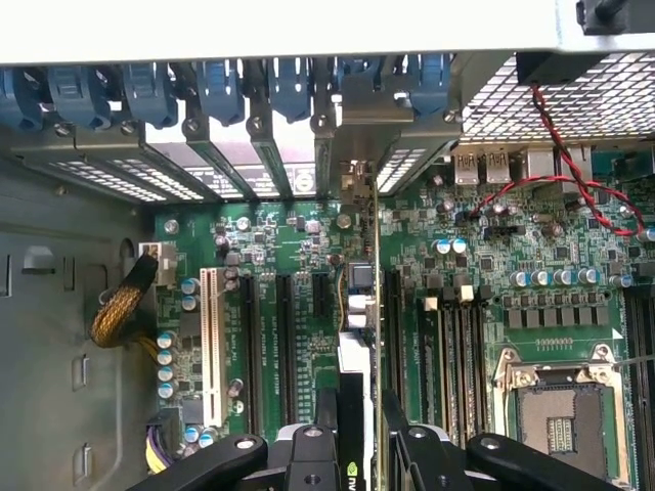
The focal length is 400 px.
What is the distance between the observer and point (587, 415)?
0.759ft

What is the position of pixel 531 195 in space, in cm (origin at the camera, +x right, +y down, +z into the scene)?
(12.2, -3.2, 23.8)

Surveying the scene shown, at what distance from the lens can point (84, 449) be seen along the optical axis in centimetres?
17.1

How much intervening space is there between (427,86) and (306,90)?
3.5cm

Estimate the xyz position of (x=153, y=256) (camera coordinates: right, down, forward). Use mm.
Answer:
(-84, 3, 194)

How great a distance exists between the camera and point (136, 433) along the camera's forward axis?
21.4cm

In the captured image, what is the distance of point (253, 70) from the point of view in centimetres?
12.0

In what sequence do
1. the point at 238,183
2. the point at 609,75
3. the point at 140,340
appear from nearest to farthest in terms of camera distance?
the point at 609,75, the point at 238,183, the point at 140,340

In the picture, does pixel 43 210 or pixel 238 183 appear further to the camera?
pixel 238 183

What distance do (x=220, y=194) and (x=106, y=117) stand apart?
0.102 m

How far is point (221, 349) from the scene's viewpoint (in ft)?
0.739

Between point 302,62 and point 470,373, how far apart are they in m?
0.193

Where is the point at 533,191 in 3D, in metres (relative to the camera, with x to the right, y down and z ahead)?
(0.121, -0.034, 0.234)

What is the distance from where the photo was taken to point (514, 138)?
203 millimetres

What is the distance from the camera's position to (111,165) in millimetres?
146

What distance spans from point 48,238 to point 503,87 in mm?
179

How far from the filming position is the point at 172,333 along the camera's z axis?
9.04 inches

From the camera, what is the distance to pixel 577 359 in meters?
0.234

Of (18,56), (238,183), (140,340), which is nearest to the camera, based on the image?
(18,56)

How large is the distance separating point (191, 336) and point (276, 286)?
5.5 cm

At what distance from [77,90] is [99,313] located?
9.2cm
